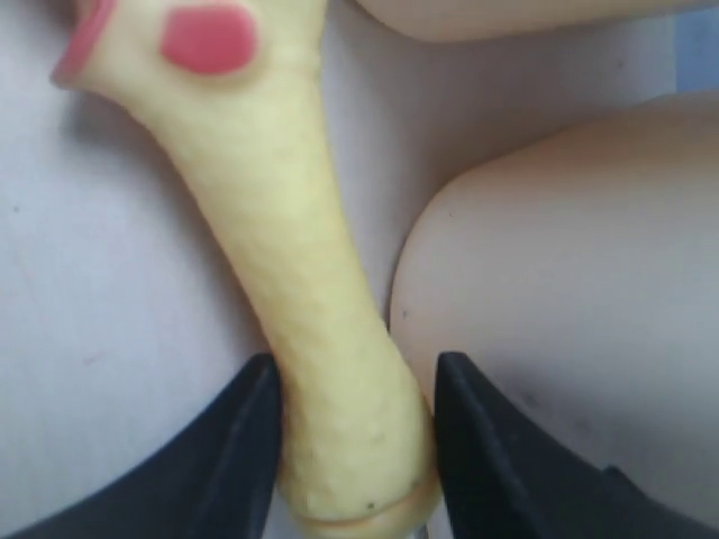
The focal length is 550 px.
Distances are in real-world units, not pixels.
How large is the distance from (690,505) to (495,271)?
0.059 metres

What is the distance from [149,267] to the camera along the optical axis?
0.115m

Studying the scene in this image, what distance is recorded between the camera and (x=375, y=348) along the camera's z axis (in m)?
0.106

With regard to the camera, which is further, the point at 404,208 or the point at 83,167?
the point at 404,208

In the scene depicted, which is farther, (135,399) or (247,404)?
(135,399)

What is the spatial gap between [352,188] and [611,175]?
0.213 ft

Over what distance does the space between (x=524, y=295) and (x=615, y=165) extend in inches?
1.55

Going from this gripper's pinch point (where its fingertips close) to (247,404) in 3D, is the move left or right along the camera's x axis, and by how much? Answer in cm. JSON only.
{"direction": "left", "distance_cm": 1.8}

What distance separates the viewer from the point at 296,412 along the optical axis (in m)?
0.106

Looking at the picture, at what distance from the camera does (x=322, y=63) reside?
14.1 cm

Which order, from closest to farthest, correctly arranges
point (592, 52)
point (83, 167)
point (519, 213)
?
point (83, 167) → point (519, 213) → point (592, 52)

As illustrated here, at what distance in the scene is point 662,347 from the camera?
0.343 ft

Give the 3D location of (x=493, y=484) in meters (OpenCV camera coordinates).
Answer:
(0.019, 0.033, 0.076)

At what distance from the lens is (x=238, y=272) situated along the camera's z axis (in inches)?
4.03

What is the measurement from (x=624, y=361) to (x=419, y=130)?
8.8 centimetres

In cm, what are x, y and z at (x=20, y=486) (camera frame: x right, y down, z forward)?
(-6.1, 4.4, 10.1)

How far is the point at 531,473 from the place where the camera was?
0.073 m

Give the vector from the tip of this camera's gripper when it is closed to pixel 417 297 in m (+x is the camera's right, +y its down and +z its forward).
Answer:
(0.017, -0.017, 0.034)

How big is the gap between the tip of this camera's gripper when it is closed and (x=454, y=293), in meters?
0.040

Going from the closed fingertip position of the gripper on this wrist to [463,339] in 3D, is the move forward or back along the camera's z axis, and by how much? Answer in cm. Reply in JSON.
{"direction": "forward", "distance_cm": 2.2}

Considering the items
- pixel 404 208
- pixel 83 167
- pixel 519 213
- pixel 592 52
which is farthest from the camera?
pixel 592 52

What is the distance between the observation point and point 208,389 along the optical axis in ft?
0.415

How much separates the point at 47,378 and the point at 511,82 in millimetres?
168

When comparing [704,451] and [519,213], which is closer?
[704,451]

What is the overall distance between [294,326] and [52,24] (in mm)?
69

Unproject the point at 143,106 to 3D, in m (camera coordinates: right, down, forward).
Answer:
(-0.032, -0.021, 0.084)

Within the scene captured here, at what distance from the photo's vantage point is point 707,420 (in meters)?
0.101
